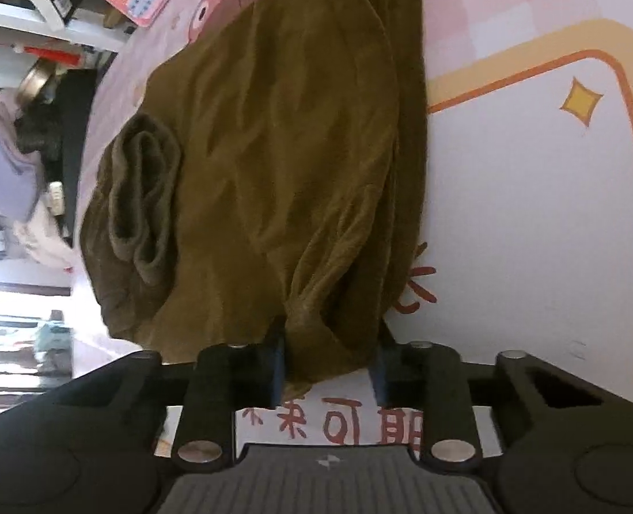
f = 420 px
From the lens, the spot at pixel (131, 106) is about 48 centimeters away.
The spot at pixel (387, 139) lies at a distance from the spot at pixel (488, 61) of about 5 centimeters.
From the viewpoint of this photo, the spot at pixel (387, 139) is 15 centimeters away.
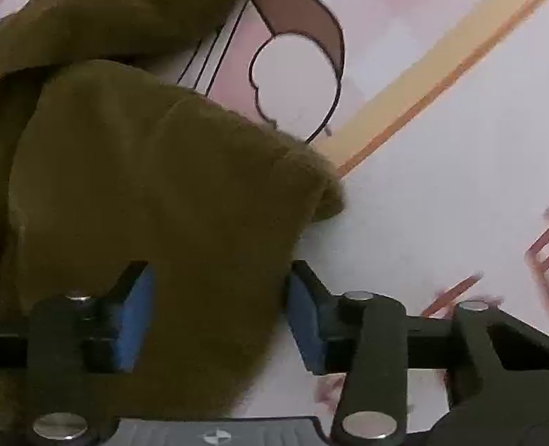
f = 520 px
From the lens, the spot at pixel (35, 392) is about 6 centimeters away.
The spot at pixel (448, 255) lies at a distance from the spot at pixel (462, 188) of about 2 centimeters.
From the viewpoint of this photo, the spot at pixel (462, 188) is 14 centimeters away.
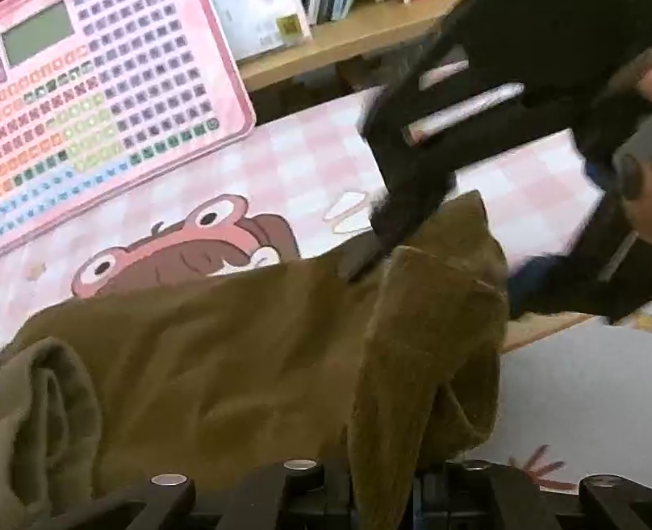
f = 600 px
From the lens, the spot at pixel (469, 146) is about 18 centimeters away.
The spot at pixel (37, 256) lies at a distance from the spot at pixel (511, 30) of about 44 centimeters.
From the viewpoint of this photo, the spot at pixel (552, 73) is 16 centimeters away.
